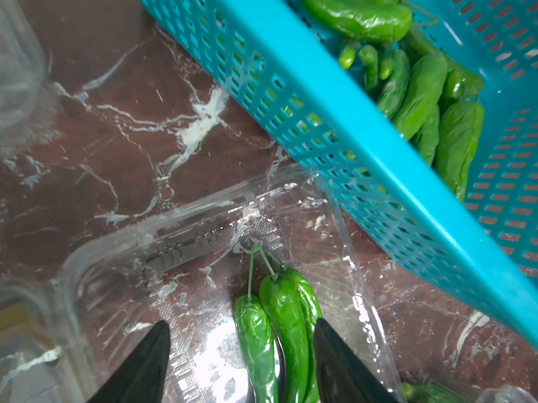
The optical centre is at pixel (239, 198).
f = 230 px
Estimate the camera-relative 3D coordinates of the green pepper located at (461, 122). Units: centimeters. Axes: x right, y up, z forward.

15.9, 5.3, 16.2

